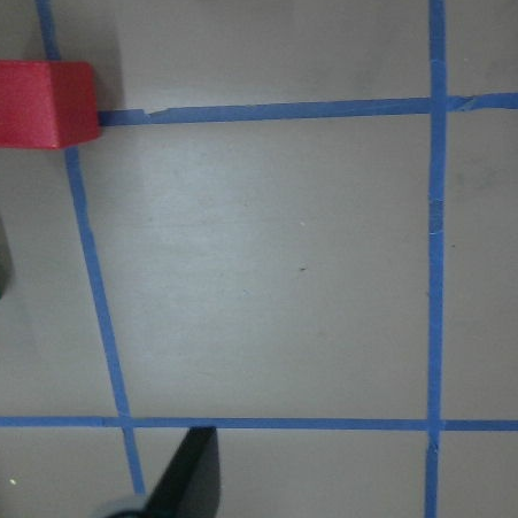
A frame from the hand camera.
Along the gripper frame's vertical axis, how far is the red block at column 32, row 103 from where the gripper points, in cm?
The up/down offset of the red block at column 32, row 103 from the tool axis, in the gripper's frame, is 12.0 centimetres up.
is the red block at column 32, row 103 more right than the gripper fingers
No.
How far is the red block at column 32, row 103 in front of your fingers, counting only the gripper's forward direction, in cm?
The axial distance from the jaws to the red block at column 32, row 103 is 15.6 centimetres.
